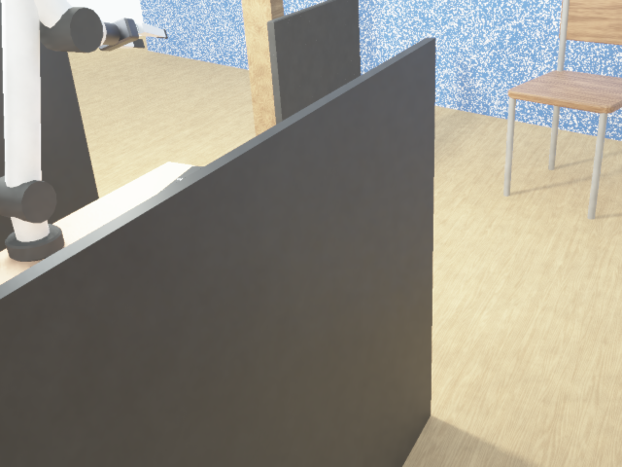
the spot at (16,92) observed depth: 1.32 m.
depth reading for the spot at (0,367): 0.59 m.
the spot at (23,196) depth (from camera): 1.34 m.
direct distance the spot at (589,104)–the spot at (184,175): 1.69 m.
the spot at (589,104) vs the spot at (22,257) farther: The spot at (589,104).
